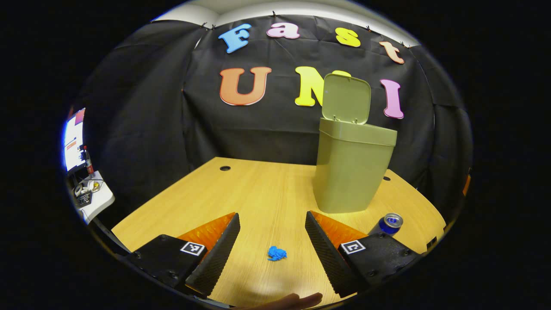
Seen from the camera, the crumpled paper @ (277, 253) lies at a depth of 20 cm.
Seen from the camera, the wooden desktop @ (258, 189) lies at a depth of 42 cm.
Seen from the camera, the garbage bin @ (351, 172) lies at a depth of 27 cm.
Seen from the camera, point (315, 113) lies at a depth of 69 cm.
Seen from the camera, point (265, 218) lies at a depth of 30 cm.
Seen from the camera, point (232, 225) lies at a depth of 11 cm.
